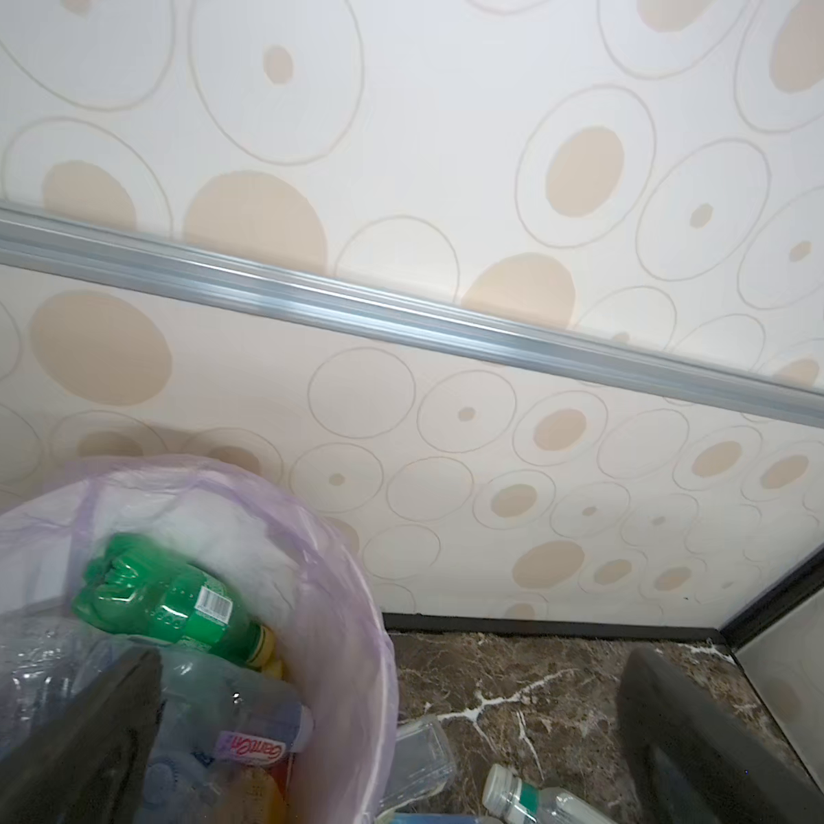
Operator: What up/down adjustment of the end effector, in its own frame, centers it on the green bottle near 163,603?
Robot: You'd move 0.182 m down.
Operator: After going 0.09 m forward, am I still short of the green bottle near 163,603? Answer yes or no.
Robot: yes
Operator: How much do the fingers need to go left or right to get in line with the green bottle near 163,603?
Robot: Around 0.164 m to the left.
